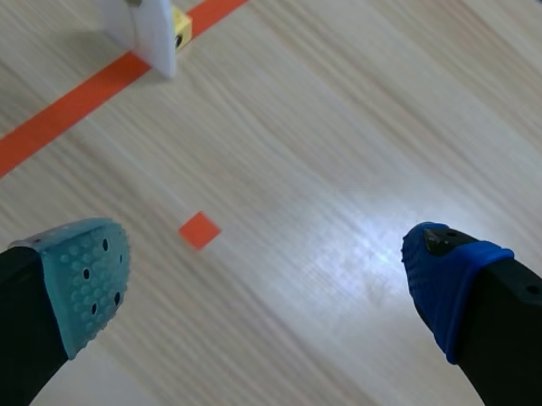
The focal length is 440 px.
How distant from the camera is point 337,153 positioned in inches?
12.68

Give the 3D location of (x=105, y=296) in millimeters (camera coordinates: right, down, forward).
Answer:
(-44, 25, 118)

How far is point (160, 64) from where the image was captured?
1.015 ft

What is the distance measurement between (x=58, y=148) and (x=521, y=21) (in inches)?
16.40

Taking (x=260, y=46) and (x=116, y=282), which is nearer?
(x=116, y=282)

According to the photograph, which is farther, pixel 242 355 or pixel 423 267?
pixel 242 355

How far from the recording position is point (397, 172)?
0.33 metres

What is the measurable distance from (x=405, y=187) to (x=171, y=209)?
6.66 inches

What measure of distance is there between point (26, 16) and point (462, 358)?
344 millimetres

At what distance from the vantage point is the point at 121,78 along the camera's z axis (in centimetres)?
31.2

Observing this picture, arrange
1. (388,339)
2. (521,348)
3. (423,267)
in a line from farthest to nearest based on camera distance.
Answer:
1. (388,339)
2. (423,267)
3. (521,348)

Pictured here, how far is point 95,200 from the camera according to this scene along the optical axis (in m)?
0.28

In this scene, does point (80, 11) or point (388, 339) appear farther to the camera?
point (80, 11)

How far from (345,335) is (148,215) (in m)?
0.15

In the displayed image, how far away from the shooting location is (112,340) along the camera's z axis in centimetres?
25.4

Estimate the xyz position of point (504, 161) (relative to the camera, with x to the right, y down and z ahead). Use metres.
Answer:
(0.193, -0.035, 0.348)

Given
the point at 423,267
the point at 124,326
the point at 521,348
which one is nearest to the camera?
the point at 521,348

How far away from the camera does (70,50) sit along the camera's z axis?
312 millimetres

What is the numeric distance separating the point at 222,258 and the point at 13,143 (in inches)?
5.78

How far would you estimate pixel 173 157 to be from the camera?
29.9 centimetres

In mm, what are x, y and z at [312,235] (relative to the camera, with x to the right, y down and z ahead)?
(29, 23, 297)

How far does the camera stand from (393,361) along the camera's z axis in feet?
0.91

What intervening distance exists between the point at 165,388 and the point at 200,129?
16.8cm
